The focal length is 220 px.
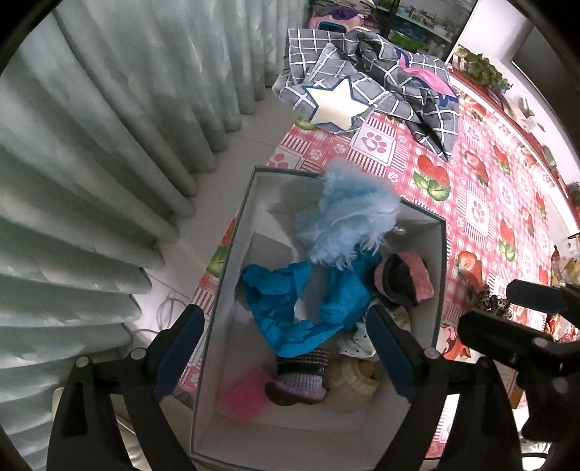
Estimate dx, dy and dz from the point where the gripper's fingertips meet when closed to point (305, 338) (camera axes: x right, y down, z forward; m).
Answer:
(0.018, 0.046, 0.053)

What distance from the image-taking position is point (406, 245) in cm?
26.3

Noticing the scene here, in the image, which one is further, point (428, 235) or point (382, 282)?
point (428, 235)

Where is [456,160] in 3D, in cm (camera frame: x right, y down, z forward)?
(34.3, -17.2, 32.7)

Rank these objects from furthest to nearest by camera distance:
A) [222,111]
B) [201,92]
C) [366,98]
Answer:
1. [222,111]
2. [201,92]
3. [366,98]

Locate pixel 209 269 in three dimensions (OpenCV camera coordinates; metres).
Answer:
(-0.093, 0.028, 0.260)

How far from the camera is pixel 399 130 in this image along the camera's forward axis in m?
0.33

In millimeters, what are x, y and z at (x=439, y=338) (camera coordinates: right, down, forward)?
(174, 104, 192)

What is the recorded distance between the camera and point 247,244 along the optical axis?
0.25 meters

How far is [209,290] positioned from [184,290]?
0.62m

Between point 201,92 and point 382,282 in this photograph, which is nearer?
point 382,282

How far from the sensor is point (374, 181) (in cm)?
16.3

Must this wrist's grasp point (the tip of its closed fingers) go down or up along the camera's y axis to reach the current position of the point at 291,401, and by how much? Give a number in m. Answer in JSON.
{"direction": "down", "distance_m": 0.116}

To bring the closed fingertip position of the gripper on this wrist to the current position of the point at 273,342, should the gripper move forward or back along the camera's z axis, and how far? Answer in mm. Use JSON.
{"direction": "forward", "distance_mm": 54}

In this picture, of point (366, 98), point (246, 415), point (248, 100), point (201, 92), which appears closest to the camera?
point (246, 415)

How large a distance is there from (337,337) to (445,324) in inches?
7.46

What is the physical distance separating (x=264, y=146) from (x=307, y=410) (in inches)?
38.64

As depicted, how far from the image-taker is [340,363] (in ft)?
0.70

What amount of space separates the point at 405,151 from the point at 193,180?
0.76m

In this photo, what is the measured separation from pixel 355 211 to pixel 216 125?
31.77 inches

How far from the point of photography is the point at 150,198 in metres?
0.62

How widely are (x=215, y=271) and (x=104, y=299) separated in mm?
634

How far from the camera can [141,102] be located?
0.41 m

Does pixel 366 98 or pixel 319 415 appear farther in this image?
pixel 366 98

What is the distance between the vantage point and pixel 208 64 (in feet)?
1.68

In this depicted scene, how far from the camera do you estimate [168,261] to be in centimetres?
80.6

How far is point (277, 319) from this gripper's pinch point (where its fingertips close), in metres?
0.07
